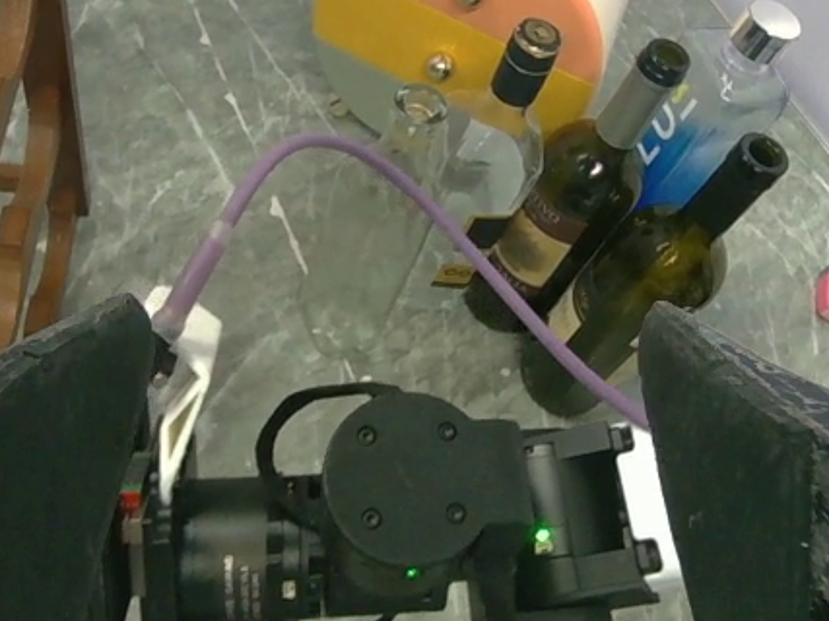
Quick one: is the black cap seen at (x=666, y=61) leftward of the tool tip? no
Tell me which way, left or right, the TCP should go for the blue bottle. right
how far is the blue bottle in front of gripper along the direction its pointing
In centimetres, please. 28.6 centimeters
What's the approach distance from the fingertips to the black cap seen at (x=666, y=61)? In centimetres, please. 28.0 centimeters
